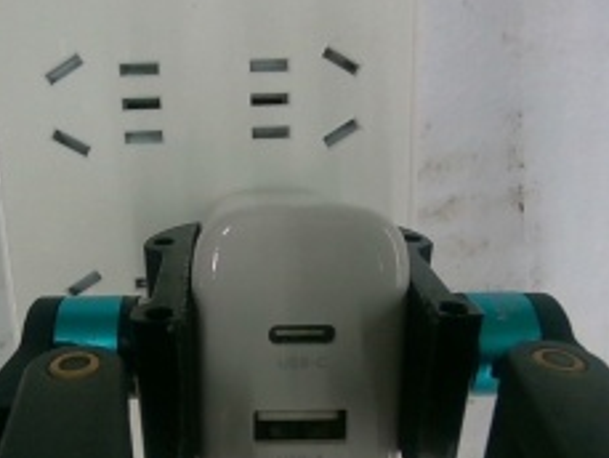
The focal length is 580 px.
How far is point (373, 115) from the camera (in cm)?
11.6
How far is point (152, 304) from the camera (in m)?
0.084
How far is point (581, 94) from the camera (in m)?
0.147
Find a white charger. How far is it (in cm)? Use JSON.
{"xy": [301, 262], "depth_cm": 8.9}
